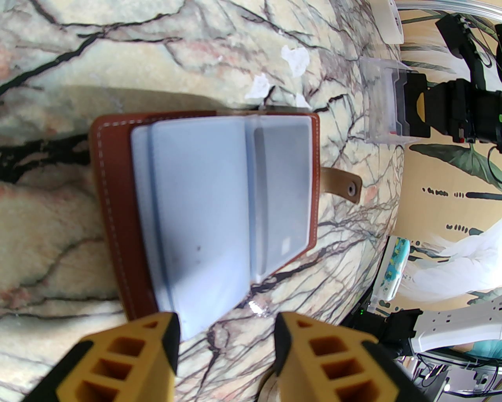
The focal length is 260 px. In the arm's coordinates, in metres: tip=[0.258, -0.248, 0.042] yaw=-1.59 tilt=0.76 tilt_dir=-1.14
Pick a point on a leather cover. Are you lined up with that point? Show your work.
Leather cover: at (110, 132)
Where the gripper would land if it went straight down: (187, 296)
Gap right in the picture ≈ -0.026 m
Gap up in the picture ≈ 0.067 m
Picture right, in the arm's axes = (cos(yaw), sin(yaw)) = (cos(-1.59), sin(-1.59)) = (-0.019, -1.000)
Picture up, in the arm's axes = (-sin(yaw), cos(yaw)) = (1.000, -0.019)
Move = gap right * picture right + gap up * picture up = -0.026 * (-0.019, -1.000) + 0.067 * (1.000, -0.019) = (0.067, 0.025) m
Target = tip + move = (0.258, -0.248) + (0.067, 0.025) = (0.325, -0.223) m
Distance to move = sqrt(0.067^2 + 0.025^2) = 0.072 m
Lined up (within 0.02 m)? 0.072 >= 0.02, so no
